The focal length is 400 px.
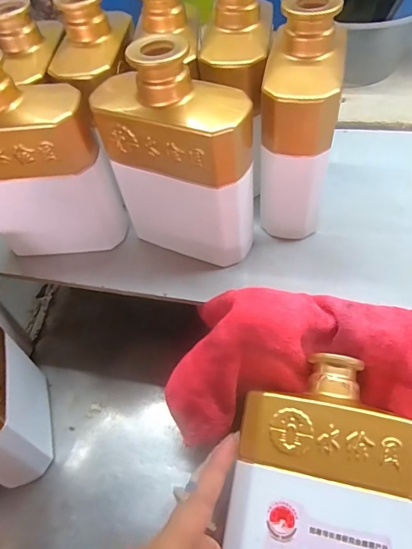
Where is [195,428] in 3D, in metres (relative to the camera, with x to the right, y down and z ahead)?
(-0.009, 0.126, 0.325)

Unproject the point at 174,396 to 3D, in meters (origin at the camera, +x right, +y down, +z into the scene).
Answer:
(-0.026, 0.100, 0.325)

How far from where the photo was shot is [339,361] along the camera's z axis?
27.3 cm

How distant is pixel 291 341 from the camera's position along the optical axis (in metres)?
0.275

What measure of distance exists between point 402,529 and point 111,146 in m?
0.301

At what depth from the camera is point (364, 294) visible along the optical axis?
1.124 ft

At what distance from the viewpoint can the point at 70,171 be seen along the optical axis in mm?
296

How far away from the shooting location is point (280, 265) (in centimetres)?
35.0

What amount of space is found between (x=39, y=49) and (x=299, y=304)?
0.959ft

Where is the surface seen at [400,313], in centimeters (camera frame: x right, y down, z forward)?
(13.3, 2.7, 27.2)

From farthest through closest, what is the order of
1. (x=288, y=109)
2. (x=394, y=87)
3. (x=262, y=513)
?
(x=394, y=87) → (x=288, y=109) → (x=262, y=513)

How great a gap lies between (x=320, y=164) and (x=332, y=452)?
19.4 cm

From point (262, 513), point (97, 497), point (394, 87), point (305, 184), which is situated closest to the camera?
point (262, 513)

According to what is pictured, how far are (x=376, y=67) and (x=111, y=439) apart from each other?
50.0 centimetres

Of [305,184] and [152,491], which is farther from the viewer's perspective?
[152,491]

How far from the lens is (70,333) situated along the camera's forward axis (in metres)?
0.477

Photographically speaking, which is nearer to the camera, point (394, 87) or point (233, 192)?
point (233, 192)

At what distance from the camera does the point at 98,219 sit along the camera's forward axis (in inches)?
13.23

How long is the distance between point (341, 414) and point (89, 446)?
23.9cm

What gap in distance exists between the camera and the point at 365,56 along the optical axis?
456mm

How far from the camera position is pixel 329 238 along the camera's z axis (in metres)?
0.355

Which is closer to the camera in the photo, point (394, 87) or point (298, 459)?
point (298, 459)

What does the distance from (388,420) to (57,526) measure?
0.276m
